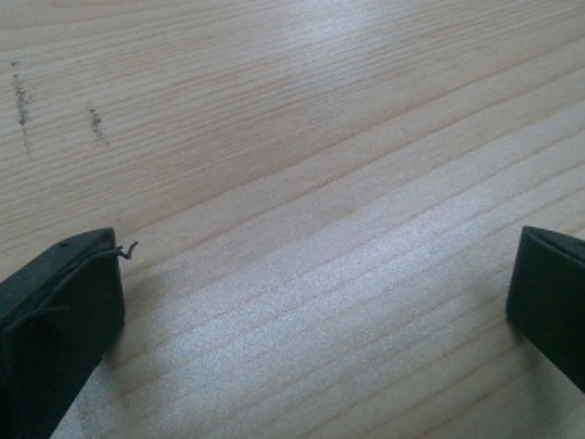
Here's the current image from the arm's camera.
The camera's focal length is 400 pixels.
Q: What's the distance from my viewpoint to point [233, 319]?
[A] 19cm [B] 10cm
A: B
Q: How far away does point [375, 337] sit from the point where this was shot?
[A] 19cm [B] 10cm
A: B
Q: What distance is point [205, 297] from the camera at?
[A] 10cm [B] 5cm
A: A
